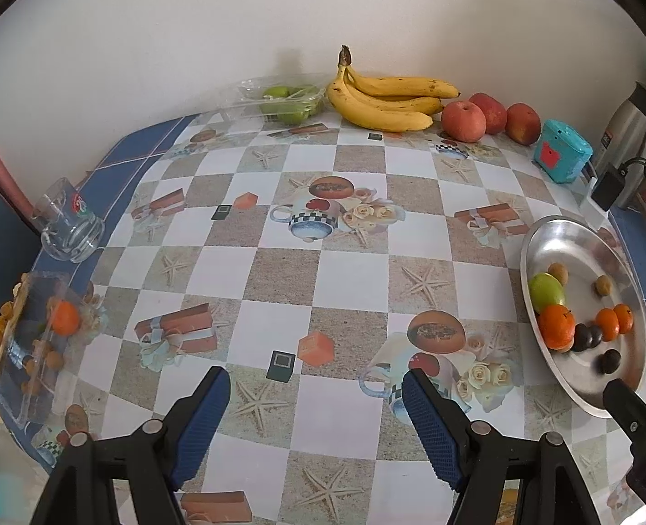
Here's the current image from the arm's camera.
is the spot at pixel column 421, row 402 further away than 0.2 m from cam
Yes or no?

no

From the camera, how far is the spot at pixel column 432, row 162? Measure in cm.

34.7 cm

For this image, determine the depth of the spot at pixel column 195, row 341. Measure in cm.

23.3 cm

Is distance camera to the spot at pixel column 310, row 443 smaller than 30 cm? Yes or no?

yes

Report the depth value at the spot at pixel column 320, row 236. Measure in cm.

29.1 cm

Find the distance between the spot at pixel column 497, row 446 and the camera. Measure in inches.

2.3 in

